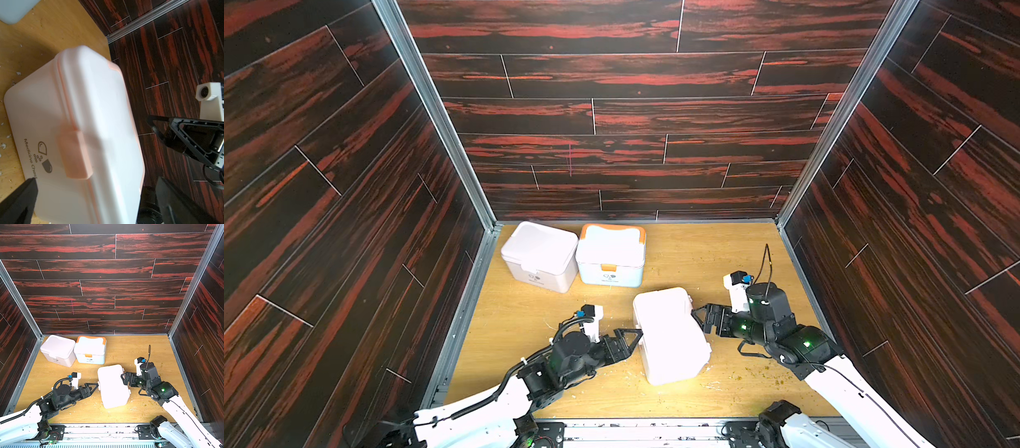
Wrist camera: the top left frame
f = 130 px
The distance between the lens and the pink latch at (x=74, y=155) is 13 cm.
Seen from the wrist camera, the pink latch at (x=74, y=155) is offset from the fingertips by 2 cm to the left.
